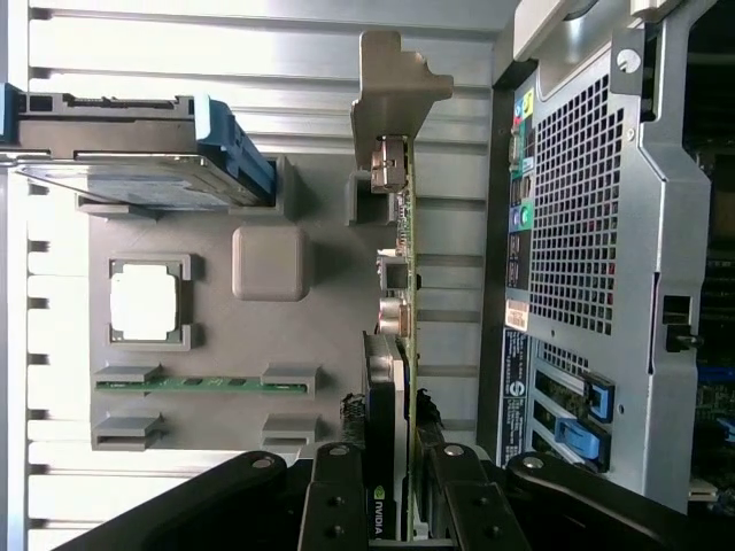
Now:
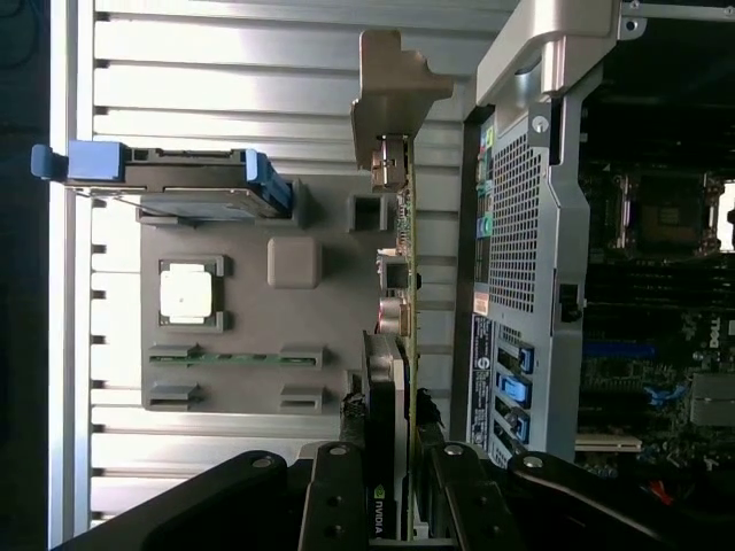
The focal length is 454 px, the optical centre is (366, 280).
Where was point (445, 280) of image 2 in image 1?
[466, 285]
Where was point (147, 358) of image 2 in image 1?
[94, 384]
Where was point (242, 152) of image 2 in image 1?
[191, 99]
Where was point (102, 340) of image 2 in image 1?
[43, 359]
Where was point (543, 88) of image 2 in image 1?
[634, 8]
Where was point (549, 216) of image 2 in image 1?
[643, 195]
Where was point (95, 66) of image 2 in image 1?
[32, 16]
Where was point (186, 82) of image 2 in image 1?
[146, 38]
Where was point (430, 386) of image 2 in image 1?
[449, 416]
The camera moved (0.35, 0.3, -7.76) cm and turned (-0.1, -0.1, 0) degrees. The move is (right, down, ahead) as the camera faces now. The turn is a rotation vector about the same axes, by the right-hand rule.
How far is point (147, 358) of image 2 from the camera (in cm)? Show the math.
Match in image 1: (94, 384)
Lens distortion: small
Without the rotation = (94, 384) rotated by (0.1, 0.1, 0) degrees = (95, 383)
Shift in x = 95 − 147 = -52 px
Pixels from centre = 95 − 366 = -271 px
Depth = (focal length × move right − pixels from centre × move ahead) / shift = (454 × 0.35 − (-271) × (-7.76)) / (-52) = (158.9 − 2102.96) / (-52) = -1944.06 / (-52) = 37.4 cm
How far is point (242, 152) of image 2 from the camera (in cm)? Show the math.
Match in image 1: (191, 99)
Lens distortion: small
Without the rotation = (191, 99) rotated by (0.1, 0.1, 0) degrees = (192, 98)
Shift in y = 98 − 152 = -54 px
Pixels from centre = 98 − 280 = -182 px
Depth = (focal length × move down − pixels from centre × move ahead) / shift = (454 × 0.3 − (-182) × (-7.76)) / (-54) = (136.2 − 1412.32) / (-54) = -1276.12 / (-54) = 23.6 cm
